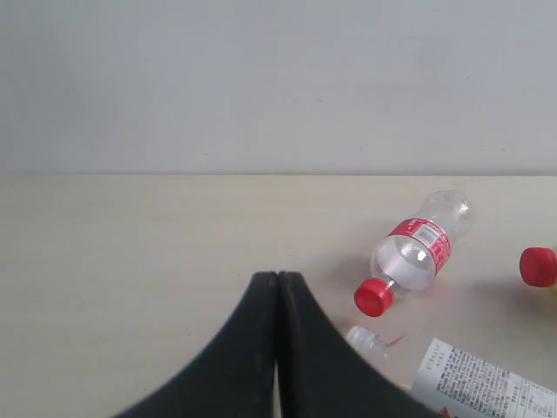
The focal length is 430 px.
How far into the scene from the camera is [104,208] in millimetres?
594

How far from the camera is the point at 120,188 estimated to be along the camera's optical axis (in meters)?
0.649

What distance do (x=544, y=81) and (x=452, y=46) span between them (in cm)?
16.7

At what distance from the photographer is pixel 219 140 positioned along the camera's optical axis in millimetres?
682

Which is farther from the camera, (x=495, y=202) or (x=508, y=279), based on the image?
(x=495, y=202)

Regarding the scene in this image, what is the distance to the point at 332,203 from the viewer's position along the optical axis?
628mm

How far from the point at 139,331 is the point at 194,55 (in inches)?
15.29

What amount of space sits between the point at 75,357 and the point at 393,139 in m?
0.544

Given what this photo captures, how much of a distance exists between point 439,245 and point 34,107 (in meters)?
0.586

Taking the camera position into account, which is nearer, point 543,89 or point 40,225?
point 40,225

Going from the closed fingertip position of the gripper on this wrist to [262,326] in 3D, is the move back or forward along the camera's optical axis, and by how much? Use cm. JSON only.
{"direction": "back", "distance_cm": 3.3}

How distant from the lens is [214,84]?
25.07 inches

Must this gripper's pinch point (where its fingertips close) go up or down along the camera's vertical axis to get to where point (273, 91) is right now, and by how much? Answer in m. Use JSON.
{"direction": "up", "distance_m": 0.180}

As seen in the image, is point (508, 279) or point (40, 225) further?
point (40, 225)

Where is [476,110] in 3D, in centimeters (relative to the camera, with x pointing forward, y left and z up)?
(68.9, -31.8, 12.7)

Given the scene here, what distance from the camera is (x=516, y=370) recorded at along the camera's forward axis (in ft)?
1.207

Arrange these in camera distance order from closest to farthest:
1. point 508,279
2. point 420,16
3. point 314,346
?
1. point 314,346
2. point 508,279
3. point 420,16

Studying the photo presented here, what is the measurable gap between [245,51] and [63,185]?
0.338m

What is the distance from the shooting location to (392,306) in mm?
435

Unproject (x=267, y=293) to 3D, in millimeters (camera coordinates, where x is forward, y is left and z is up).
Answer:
(100, 2, -24)

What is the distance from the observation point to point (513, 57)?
0.650m

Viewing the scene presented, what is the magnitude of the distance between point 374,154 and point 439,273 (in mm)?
276

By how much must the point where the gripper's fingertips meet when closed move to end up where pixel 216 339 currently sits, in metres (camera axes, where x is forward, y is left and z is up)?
(-0.038, 0.013, 0.004)

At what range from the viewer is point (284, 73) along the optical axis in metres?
0.635

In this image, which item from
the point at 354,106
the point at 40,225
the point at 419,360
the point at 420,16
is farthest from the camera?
the point at 354,106

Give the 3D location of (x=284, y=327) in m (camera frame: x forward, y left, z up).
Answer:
(0.092, -0.002, -0.030)

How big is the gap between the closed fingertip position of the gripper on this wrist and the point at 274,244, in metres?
0.409
